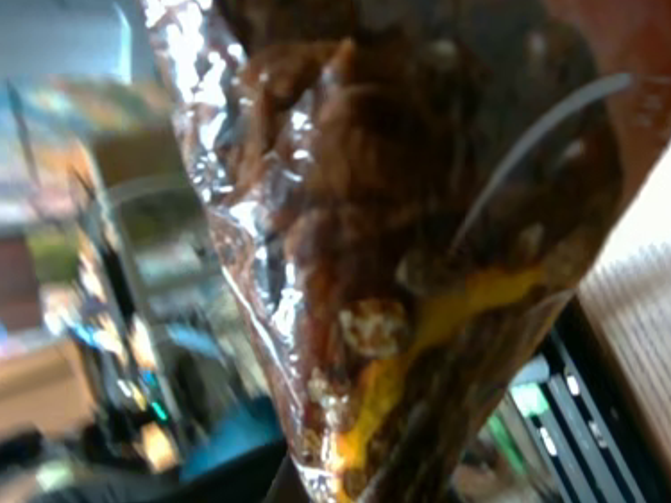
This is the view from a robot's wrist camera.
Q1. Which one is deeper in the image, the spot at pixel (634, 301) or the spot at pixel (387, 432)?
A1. The spot at pixel (634, 301)

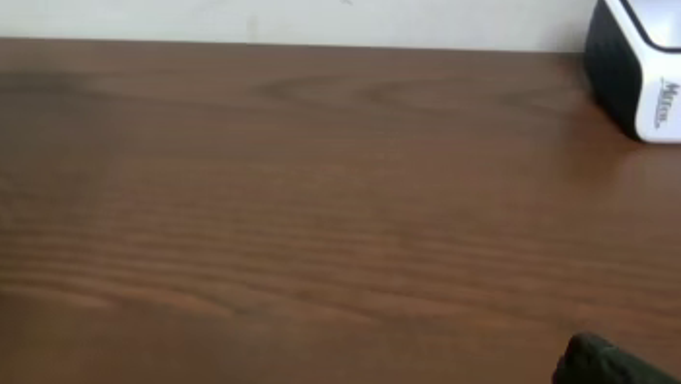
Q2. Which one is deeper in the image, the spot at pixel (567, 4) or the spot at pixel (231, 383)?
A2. The spot at pixel (567, 4)

